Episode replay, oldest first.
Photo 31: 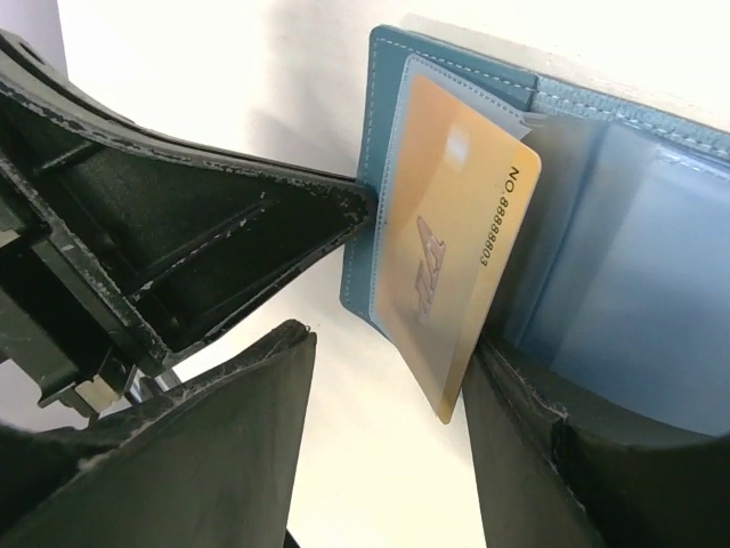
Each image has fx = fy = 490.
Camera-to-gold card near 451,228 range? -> 4.9 inches
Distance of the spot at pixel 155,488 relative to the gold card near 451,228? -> 3.6 inches
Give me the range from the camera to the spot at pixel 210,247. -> 5.9 inches
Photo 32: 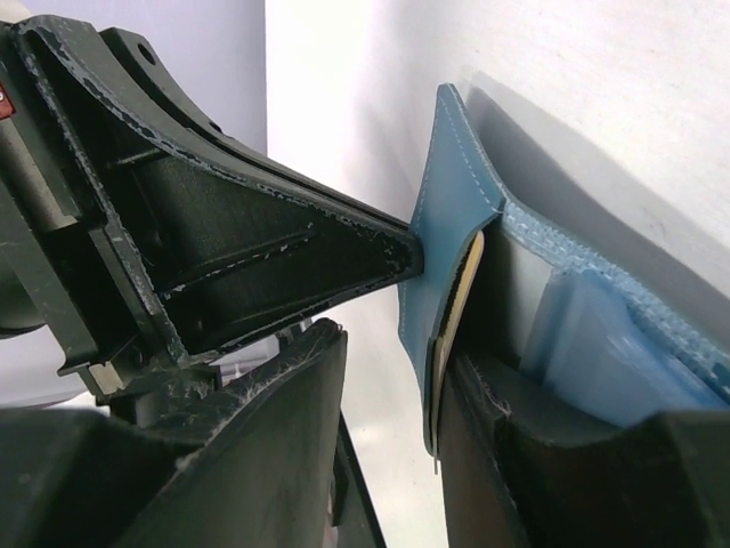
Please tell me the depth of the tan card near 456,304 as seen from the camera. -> 4.6 inches
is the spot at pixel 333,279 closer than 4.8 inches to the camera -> No
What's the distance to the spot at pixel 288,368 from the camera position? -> 4.0 inches
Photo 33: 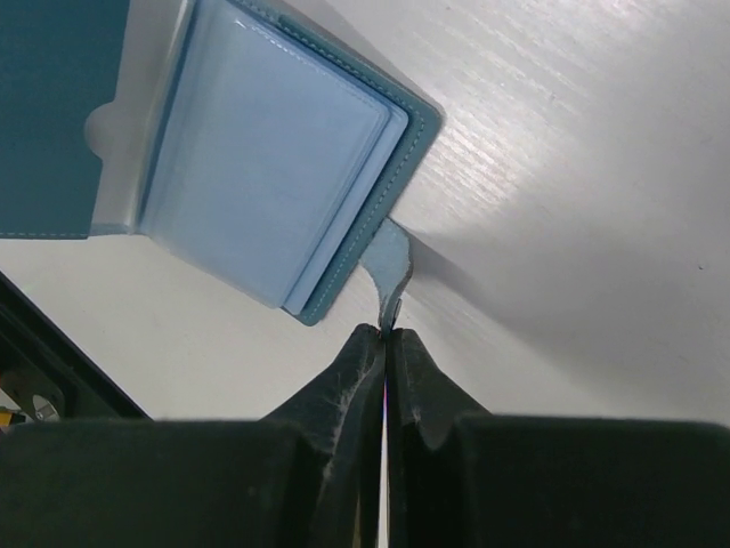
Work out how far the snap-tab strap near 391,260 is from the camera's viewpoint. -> 7.0 inches
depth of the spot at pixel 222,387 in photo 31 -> 3.6 inches
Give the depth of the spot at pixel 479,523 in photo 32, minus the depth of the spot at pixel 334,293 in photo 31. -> -5.4 inches
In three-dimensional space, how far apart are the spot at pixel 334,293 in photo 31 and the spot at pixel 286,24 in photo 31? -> 4.3 inches
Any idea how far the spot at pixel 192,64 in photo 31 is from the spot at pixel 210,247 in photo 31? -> 6.1 inches
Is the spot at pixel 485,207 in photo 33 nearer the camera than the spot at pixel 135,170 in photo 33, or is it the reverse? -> The spot at pixel 485,207 in photo 33
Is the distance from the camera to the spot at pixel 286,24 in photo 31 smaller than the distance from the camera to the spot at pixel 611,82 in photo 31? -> No
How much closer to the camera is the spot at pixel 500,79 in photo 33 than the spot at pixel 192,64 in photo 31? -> 4.8 inches
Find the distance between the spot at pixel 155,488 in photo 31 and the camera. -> 2.2 inches
